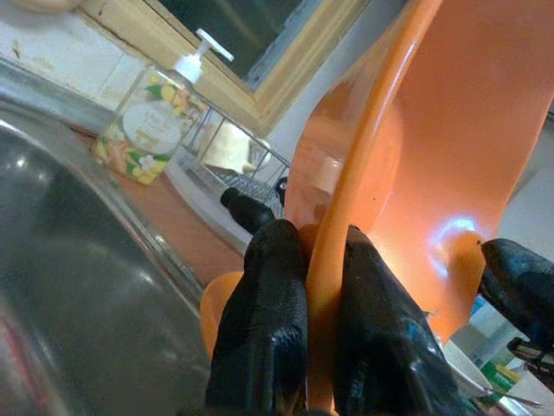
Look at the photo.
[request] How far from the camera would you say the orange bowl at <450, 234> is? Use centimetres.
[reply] 20.8 cm
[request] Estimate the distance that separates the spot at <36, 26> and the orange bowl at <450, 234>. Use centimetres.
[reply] 43.1 cm
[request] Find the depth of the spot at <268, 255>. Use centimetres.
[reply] 7.1 cm
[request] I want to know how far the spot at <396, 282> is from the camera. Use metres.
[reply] 0.067 m
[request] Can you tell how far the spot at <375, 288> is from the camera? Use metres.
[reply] 0.064 m
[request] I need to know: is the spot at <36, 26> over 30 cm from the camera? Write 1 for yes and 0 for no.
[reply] 1
